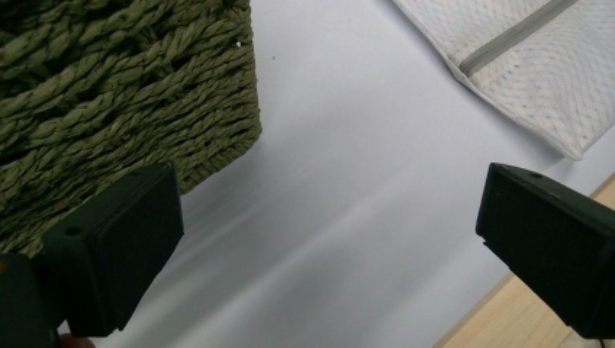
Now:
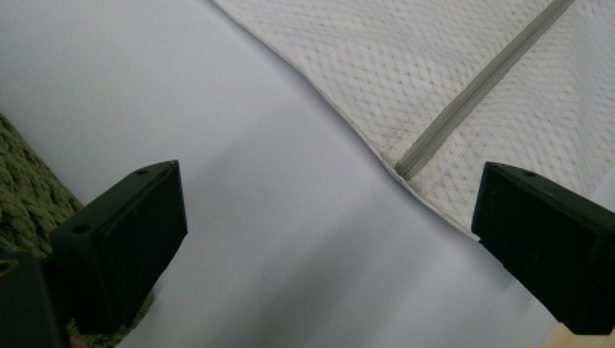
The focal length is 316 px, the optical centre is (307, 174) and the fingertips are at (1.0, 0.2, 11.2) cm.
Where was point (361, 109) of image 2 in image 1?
[434, 22]
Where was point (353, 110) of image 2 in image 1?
[427, 22]
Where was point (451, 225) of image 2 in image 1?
[503, 114]
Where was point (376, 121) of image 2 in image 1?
[445, 32]
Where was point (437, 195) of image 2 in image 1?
[493, 89]
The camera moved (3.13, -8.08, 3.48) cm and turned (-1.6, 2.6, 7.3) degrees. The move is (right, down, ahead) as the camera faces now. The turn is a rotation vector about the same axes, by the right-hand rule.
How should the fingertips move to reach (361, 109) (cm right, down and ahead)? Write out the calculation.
Match in image 1: (434, 22)
Lens distortion: small
With the camera's turn undone = (434, 22) rotated by (1.6, -2.6, -7.3) degrees = (399, -1)
Disparity in y = -1 - 109 = -110 px
Pixels from centre = -1 - 174 = -175 px
Depth = (focal length * move down - pixels from centre * move ahead) / disparity = (316 * (-8.08) - (-175) * 3.48) / (-110) = (-2553.28 - (-609)) / (-110) = -1944.28 / (-110) = 17.7 cm
Right of the camera = (x - centre x) * depth / focal length = (361 - 307) * 17.7 / 316 = 3.0 cm
Down from the camera = (y - centre y) * depth / focal length = (109 - 174) * 17.7 / 316 = -3.6 cm
Offset = (right, down, depth) - fingertips = (3.0, -3.6, 17.7) - (1.0, 0.2, 11.2) = (2.0, -3.8, 6.5) cm
Between the fingers? no
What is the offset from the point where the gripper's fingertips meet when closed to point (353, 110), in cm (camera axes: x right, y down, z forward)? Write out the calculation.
Match in image 1: (427, 22)
Lens distortion: small
With the camera's turn undone = (427, 22) rotated by (1.6, -2.6, -7.3) degrees = (392, 0)
Disparity in y = 0 - 110 = -110 px
Pixels from centre = 0 - 174 = -174 px
Depth = (focal length * move down - pixels from centre * move ahead) / disparity = (316 * (-8.08) - (-174) * 3.48) / (-110) = (-2553.28 - (-605.52)) / (-110) = -1947.76 / (-110) = 17.7 cm
Right of the camera = (x - centre x) * depth / focal length = (353 - 307) * 17.7 / 316 = 2.6 cm
Down from the camera = (y - centre y) * depth / focal length = (110 - 174) * 17.7 / 316 = -3.6 cm
Offset = (right, down, depth) - fingertips = (2.6, -3.6, 17.7) - (1.0, 0.2, 11.2) = (1.6, -3.8, 6.5) cm
Between the fingers? no
